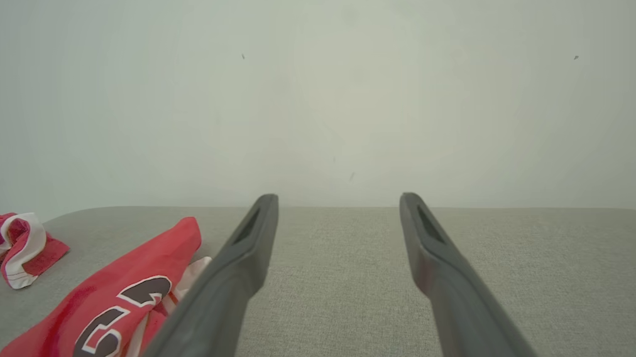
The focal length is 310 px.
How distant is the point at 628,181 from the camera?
1.544 feet

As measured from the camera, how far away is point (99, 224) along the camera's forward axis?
51.5cm

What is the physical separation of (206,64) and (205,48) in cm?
2.7

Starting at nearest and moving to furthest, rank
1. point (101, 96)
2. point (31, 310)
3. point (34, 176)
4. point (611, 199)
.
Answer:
point (31, 310), point (611, 199), point (101, 96), point (34, 176)

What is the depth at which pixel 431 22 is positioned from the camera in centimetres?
48.7

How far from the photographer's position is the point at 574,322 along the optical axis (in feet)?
0.706

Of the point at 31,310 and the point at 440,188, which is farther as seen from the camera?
the point at 440,188

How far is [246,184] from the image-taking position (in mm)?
668

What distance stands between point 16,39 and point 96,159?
11.52 inches

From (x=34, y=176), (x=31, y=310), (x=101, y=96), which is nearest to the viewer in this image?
(x=31, y=310)

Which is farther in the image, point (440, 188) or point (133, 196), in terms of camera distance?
point (133, 196)

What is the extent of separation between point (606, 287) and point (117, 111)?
85.1 cm

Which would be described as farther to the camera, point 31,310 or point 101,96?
point 101,96

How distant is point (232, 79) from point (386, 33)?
0.959ft

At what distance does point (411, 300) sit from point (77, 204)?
871 mm

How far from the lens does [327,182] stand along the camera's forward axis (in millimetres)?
619

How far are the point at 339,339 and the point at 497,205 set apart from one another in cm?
45.0

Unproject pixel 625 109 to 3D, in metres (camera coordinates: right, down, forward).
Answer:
(0.500, -0.115, 0.443)

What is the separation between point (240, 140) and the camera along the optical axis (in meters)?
0.638

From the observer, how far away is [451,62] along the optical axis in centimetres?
49.6

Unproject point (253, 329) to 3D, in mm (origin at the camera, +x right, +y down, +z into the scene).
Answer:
(-54, 128, 260)

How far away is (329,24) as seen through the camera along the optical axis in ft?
1.733

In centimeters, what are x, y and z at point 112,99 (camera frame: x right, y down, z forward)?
(-42.6, -16.4, 68.5)
